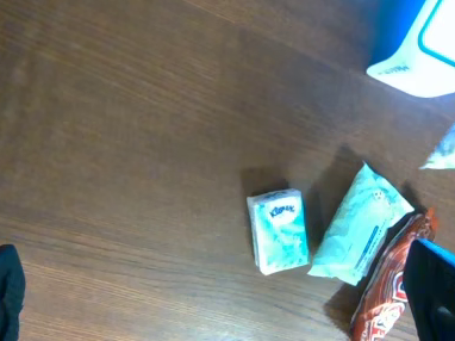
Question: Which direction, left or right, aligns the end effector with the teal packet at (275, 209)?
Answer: right

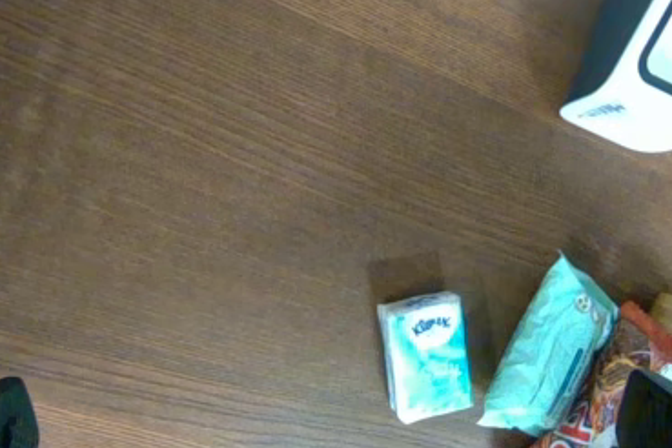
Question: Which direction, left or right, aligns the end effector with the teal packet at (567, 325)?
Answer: right

